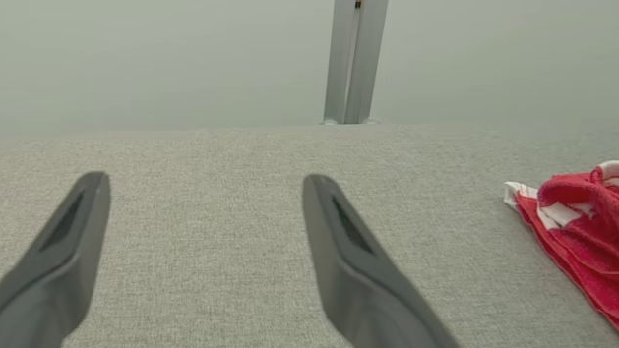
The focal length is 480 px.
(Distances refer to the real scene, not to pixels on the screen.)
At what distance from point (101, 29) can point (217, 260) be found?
1.761ft

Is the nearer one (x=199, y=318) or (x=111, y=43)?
(x=199, y=318)

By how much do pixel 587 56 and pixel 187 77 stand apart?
0.631 m

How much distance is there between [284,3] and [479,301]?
0.552m

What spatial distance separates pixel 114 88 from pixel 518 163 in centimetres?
57.5

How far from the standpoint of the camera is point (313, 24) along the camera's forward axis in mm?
751

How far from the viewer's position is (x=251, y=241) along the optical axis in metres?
0.325

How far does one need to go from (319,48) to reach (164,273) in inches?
21.94

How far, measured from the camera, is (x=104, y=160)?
1.340 feet

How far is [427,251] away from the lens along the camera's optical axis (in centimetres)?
33.3

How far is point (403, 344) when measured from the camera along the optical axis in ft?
0.242

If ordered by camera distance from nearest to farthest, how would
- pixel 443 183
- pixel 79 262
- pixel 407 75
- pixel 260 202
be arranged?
pixel 79 262, pixel 260 202, pixel 443 183, pixel 407 75

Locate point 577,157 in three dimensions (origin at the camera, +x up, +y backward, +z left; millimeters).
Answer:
(14, -473, -223)

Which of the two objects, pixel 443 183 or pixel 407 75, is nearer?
pixel 443 183

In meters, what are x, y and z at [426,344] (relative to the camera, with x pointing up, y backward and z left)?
(-0.024, -0.073, -0.016)

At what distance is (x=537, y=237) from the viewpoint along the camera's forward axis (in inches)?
14.09

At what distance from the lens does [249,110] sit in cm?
80.2

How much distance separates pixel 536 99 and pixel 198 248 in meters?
0.746

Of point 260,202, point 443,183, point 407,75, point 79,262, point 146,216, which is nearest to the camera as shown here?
point 79,262

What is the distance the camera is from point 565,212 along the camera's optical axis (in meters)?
0.343

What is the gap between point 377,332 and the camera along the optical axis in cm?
7.9

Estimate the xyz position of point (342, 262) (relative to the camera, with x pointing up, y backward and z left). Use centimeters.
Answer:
(-1.5, -8.7, -0.5)
